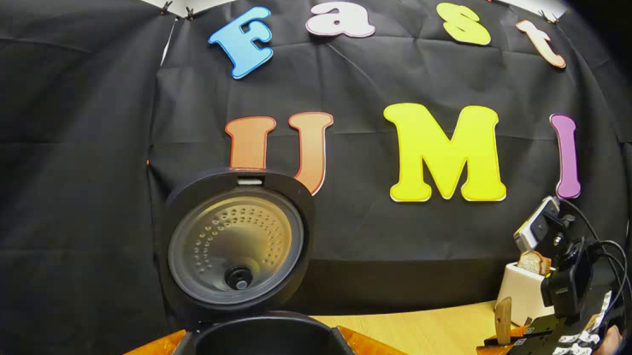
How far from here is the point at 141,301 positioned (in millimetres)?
629

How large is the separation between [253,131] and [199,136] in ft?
0.57

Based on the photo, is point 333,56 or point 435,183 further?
point 333,56

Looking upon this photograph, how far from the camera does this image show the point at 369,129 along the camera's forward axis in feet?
2.30

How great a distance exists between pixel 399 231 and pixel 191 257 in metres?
0.50

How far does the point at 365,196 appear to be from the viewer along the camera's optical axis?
0.67 metres

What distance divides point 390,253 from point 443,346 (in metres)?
0.29

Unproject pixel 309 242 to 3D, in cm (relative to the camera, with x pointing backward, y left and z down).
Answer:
(-38.0, 0.9, 10.6)

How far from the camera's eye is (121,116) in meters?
0.69

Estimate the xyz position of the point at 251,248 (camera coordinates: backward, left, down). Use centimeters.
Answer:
(-34.3, 8.6, 10.8)

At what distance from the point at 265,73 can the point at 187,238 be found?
2.292 ft

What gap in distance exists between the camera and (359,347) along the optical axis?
4.44 inches

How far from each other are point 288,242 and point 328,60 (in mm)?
654

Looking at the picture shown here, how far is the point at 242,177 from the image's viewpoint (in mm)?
289

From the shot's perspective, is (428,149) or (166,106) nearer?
(428,149)

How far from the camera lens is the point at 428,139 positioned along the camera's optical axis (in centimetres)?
65.1

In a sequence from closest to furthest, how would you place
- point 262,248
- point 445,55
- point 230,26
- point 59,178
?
point 262,248, point 59,178, point 445,55, point 230,26

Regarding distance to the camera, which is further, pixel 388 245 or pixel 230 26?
pixel 230 26

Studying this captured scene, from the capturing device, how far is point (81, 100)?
56.2cm

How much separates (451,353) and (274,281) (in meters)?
0.42

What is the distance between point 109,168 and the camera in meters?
0.64

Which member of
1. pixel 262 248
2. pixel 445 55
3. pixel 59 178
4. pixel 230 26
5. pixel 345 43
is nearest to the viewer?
pixel 262 248

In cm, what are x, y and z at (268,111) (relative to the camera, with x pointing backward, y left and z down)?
(-77.9, 13.2, -22.6)
